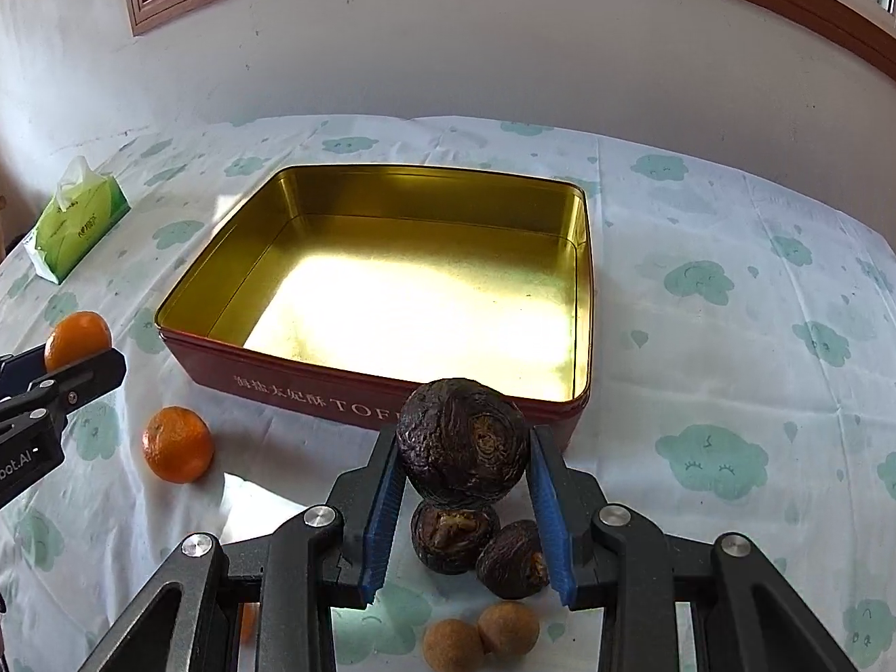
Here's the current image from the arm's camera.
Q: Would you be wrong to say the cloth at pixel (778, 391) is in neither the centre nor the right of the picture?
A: yes
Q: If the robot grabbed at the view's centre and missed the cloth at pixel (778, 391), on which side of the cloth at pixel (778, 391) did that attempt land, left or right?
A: left
